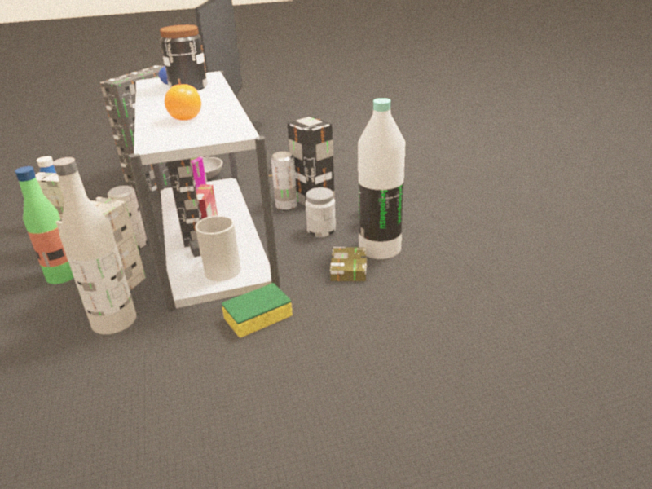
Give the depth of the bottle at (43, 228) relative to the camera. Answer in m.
0.978 m.
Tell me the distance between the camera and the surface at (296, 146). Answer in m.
1.227 m.
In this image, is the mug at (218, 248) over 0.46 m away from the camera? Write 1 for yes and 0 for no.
1
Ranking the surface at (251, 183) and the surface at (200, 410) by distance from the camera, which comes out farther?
The surface at (251, 183).
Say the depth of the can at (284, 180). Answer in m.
1.228 m.
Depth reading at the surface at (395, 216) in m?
1.030 m.
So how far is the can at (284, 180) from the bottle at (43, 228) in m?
0.512 m.
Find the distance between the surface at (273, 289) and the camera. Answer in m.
0.933 m.
